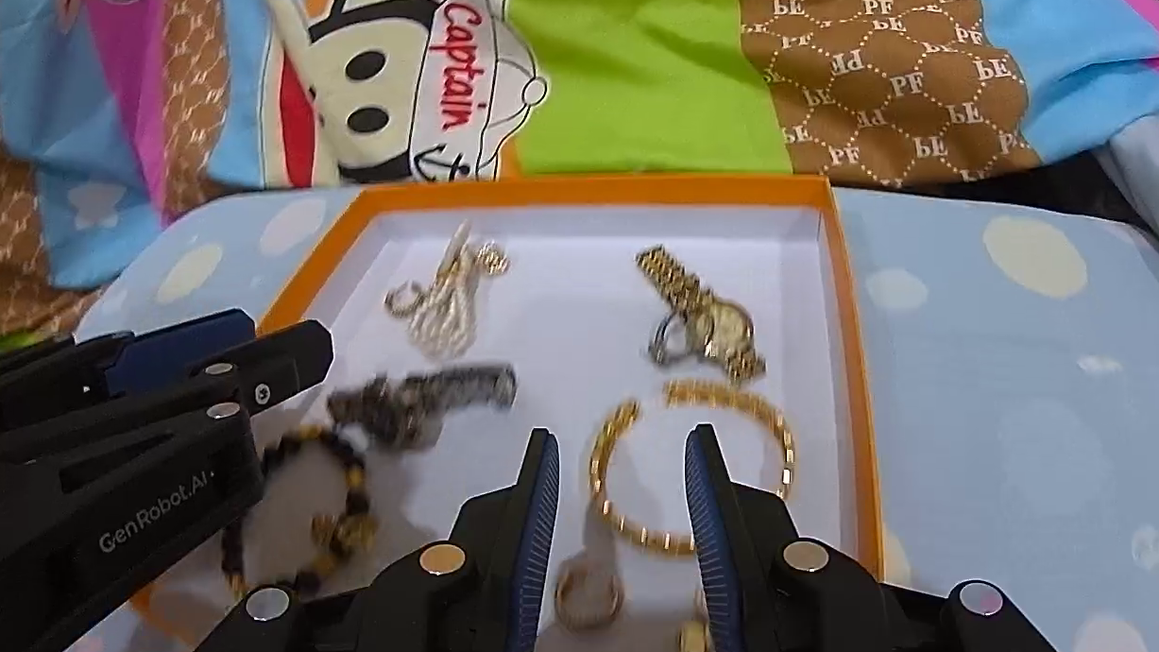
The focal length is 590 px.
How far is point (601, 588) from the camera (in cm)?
14.1
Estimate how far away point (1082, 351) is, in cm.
16.7
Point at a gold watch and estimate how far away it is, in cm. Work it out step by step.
Location: (714, 327)
Edge pixels: (662, 365), (715, 293)
Span in the image = sqrt((715 - 662)**2 + (365 - 293)**2) = 89 px
Physical span ~ 3.2 cm
Distance = focal length * physical span / span in the image = 590 * 3.2 / 89 = 21.2 cm
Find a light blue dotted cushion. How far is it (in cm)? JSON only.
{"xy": [1071, 442], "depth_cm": 14.4}
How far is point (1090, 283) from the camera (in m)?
0.19
